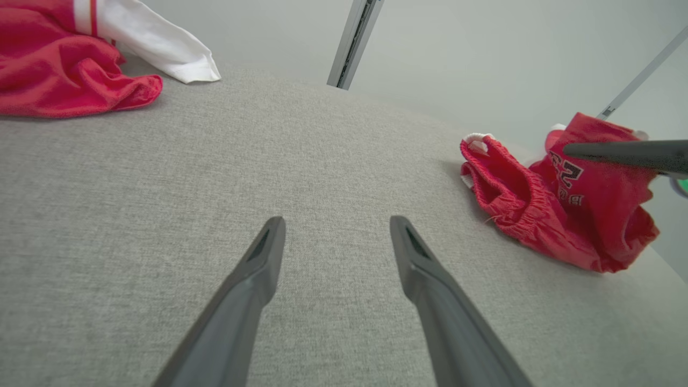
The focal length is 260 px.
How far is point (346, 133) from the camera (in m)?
0.28
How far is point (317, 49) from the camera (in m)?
0.67
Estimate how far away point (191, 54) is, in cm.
24.3
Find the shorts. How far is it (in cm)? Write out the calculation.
Location: (559, 215)
Opposite edges: (559, 126), (560, 261)
Apparent size = √((560 − 559)² + (261 − 126)²) = 135 px
True size ≈ 12.8 cm
Depth = focal length × true size ÷ apparent size = 260 × 12.8 ÷ 135 = 24.7 cm
